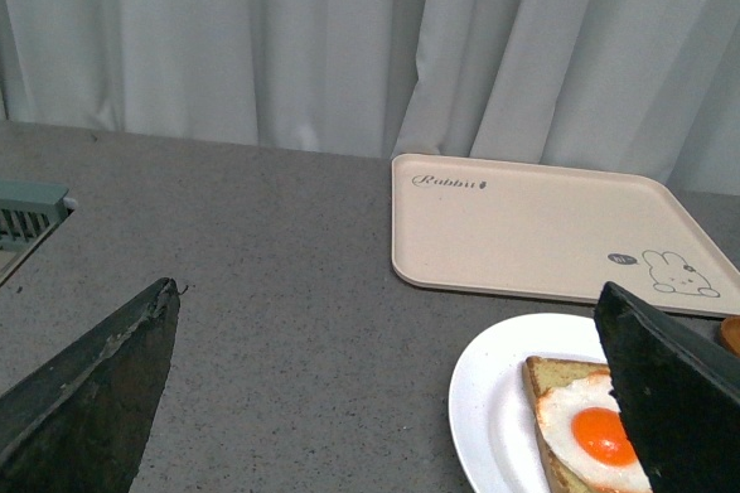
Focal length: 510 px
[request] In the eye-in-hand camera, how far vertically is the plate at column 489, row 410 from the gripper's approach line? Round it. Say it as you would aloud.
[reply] twenty-six centimetres down
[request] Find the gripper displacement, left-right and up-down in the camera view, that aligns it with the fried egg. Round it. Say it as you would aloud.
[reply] sixteen centimetres right, then twenty-four centimetres down
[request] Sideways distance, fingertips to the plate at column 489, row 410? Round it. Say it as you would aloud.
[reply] eleven centimetres right
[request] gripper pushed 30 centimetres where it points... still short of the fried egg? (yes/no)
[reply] no
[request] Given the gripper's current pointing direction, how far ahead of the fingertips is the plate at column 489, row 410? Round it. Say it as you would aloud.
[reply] seventeen centimetres
